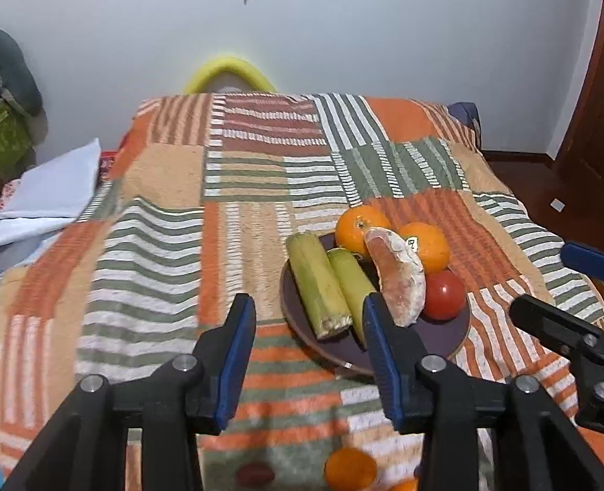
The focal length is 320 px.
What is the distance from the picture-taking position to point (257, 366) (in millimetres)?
255

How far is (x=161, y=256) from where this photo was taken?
33.3 cm

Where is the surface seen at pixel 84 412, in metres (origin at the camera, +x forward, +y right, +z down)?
(0.057, -0.052, 0.041)

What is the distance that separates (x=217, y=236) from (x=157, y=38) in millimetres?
1093

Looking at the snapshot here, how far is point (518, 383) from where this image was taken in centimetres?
6.3

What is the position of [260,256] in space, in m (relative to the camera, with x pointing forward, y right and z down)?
(0.361, -0.046, 0.012)

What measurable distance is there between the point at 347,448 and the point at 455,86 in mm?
1632

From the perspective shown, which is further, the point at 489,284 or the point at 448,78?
the point at 448,78

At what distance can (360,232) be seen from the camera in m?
0.328

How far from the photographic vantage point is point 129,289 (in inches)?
10.87

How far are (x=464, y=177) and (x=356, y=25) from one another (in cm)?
97.8

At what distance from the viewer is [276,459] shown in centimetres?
20.5

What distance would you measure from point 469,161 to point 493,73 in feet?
4.168

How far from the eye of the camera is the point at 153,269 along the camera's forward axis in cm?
31.3

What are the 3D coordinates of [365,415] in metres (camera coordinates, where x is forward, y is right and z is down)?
(0.233, 0.050, 0.139)

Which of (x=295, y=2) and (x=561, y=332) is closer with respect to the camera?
(x=561, y=332)

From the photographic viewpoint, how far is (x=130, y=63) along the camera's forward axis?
1.012m

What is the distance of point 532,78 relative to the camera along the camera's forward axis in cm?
131.2

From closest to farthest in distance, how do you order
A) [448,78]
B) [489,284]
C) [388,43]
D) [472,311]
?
[472,311] < [489,284] < [388,43] < [448,78]

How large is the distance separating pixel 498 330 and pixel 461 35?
144.9 centimetres

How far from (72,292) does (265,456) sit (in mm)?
234

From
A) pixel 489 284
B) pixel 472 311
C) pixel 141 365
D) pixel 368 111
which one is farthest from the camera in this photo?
pixel 368 111

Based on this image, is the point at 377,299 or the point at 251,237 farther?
the point at 251,237
